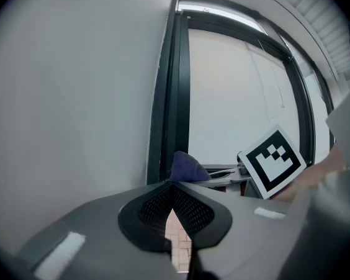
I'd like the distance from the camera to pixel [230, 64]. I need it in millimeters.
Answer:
Somewhere near 334 millimeters.
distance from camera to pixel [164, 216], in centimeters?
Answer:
About 8.7 centimeters.
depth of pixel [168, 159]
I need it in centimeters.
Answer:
About 23.5 centimeters from the camera.
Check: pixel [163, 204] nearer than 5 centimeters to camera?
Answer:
no
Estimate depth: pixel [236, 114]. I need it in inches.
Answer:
I'd say 12.9 inches.
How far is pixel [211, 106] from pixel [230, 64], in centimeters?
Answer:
Best guess: 26.4 centimeters.
